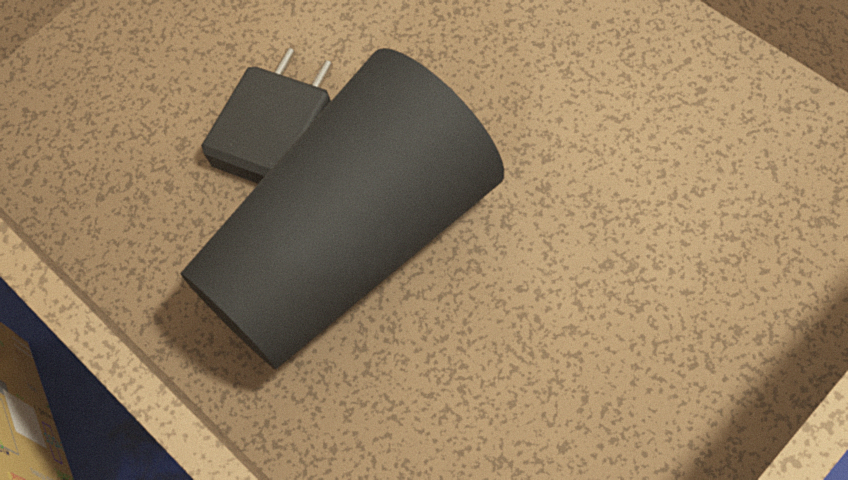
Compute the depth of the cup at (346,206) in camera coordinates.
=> 0.378 m
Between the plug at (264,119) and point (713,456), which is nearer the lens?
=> point (713,456)
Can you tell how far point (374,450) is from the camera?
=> 0.404 m
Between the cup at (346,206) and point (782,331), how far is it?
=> 0.173 m
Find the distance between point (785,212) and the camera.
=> 0.426 m
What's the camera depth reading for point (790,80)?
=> 0.451 m
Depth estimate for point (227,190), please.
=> 0.460 m
